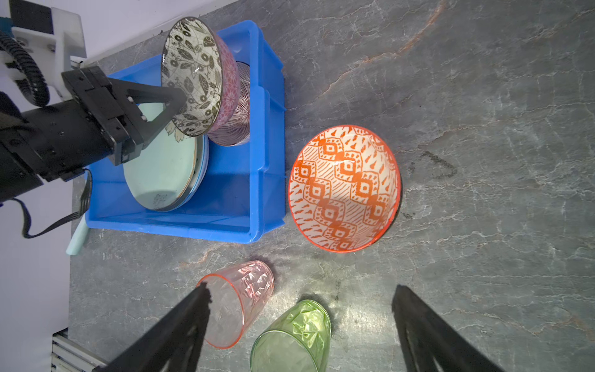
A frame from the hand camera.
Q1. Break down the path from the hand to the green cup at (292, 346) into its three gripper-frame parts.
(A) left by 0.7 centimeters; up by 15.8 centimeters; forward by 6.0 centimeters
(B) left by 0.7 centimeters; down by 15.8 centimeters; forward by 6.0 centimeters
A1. B

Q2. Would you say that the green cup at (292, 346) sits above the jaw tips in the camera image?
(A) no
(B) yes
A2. A

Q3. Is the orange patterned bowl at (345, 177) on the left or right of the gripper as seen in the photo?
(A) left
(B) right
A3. B

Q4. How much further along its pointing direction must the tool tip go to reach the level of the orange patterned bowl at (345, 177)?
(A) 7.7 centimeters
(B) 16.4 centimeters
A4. B

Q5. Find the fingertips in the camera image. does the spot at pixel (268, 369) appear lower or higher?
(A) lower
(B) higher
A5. A

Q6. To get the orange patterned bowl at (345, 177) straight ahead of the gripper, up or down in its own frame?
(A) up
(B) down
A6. B

